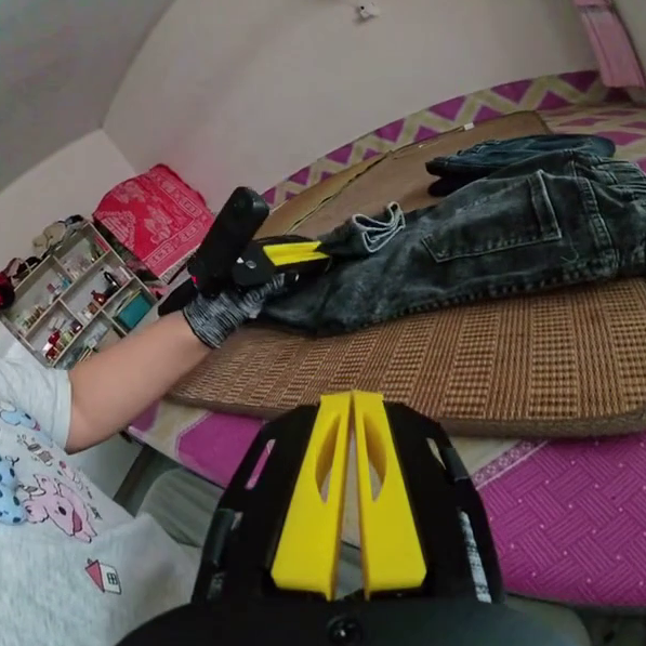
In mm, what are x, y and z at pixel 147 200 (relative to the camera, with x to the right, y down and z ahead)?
(-2162, -1602, 3437)

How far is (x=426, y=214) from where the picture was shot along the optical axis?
0.562 metres

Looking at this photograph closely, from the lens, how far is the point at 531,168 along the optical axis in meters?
0.453

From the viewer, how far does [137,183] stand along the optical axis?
3.419 metres

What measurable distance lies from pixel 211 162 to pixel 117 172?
1460mm

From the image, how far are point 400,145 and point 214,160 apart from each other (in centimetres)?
215.8

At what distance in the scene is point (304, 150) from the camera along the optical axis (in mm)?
2784

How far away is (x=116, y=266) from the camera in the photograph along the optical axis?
3446mm

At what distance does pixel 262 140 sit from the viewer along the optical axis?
113.98 inches

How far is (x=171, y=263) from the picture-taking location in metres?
3.496

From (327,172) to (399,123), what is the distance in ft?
2.734

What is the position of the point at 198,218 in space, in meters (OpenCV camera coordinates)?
(-1.576, -1.380, 3.742)

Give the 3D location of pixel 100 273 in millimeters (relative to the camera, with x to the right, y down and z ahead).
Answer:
(-2771, -759, 3345)

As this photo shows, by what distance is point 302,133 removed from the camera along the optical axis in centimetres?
266.7

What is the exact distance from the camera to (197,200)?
3.764m

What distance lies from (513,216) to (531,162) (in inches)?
8.39
